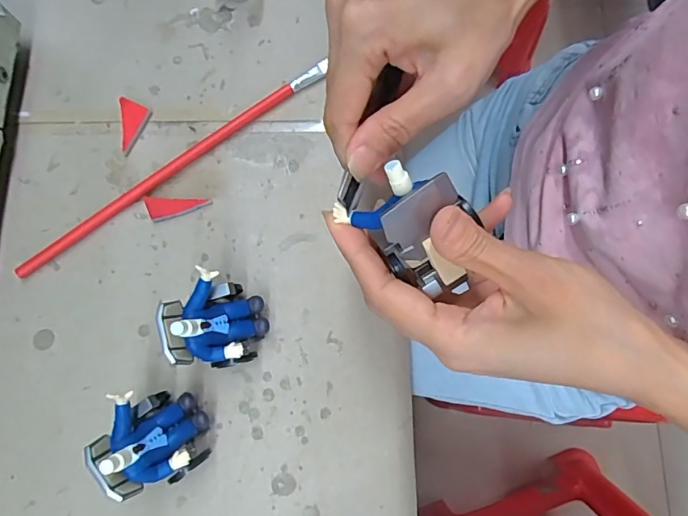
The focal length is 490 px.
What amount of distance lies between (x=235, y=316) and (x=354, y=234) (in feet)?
0.368

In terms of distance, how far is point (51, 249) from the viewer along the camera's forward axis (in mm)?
329

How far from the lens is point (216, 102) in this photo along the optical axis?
1.139 feet

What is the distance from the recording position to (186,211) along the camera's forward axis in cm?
33.3

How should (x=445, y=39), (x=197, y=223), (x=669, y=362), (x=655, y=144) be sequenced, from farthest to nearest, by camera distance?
1. (x=197, y=223)
2. (x=655, y=144)
3. (x=445, y=39)
4. (x=669, y=362)

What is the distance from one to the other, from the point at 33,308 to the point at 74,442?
0.291 ft

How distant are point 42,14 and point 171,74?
108mm

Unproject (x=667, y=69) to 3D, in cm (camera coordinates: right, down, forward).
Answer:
(15.1, -8.8, 22.1)

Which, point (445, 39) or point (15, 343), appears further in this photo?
point (15, 343)

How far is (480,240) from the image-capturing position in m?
0.202

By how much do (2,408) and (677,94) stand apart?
41.4 cm

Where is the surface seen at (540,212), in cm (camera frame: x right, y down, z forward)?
(14.3, -3.3, 35.0)

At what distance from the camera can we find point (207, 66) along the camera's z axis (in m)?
0.355

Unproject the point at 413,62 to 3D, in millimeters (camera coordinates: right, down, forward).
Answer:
(31, -86, 216)

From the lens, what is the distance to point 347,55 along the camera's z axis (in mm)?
207

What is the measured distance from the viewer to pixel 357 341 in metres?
0.313

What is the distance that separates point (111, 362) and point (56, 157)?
0.146 m

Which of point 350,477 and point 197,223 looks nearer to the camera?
point 350,477

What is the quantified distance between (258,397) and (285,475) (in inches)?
1.93

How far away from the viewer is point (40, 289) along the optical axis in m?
0.330

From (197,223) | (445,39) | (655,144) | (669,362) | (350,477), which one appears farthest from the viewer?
(197,223)

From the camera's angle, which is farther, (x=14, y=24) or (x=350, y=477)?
(x=14, y=24)

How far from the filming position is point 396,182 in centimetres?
20.3
